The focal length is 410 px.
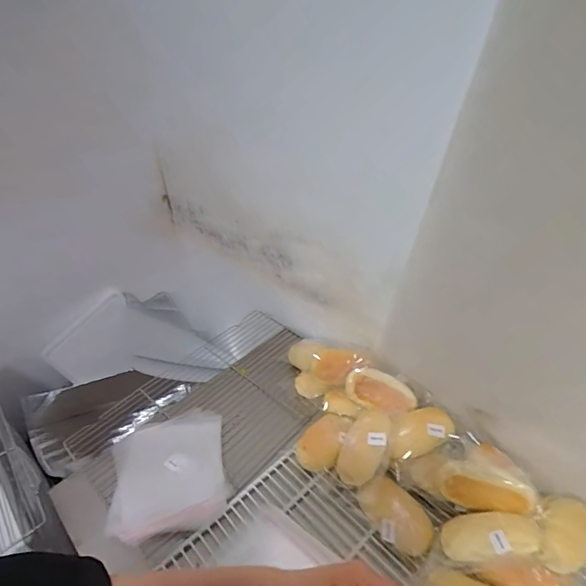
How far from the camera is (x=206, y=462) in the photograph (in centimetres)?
72.4

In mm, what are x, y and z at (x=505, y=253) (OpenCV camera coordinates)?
(252, -47, 487)

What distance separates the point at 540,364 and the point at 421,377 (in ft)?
0.70

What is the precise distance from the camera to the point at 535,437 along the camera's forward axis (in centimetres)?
59.1

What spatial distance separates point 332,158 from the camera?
2.456 feet

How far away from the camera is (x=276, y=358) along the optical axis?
94.0cm

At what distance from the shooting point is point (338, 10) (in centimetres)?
42.4

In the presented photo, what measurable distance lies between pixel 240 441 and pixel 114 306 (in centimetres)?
53.3

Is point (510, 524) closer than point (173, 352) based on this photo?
Yes

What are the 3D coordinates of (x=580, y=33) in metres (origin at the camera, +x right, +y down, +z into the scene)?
(0.253, -0.228, 0.361)

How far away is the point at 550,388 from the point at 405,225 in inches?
21.04

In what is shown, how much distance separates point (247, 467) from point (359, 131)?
63.3 cm

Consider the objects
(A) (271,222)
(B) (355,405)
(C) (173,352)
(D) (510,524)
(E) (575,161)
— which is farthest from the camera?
(C) (173,352)

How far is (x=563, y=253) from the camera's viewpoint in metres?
0.47

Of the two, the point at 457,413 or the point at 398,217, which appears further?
the point at 398,217

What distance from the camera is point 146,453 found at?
2.422 ft

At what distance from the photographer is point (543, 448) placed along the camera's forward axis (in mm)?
593

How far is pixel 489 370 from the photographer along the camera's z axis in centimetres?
56.7

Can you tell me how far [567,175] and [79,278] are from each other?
1132 mm

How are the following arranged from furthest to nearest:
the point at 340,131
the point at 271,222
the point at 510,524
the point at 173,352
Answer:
the point at 173,352, the point at 271,222, the point at 340,131, the point at 510,524

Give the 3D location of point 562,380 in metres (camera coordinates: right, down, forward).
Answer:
(0.343, 0.112, 0.524)

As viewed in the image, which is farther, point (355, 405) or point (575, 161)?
point (355, 405)

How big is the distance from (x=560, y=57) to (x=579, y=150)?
0.09m
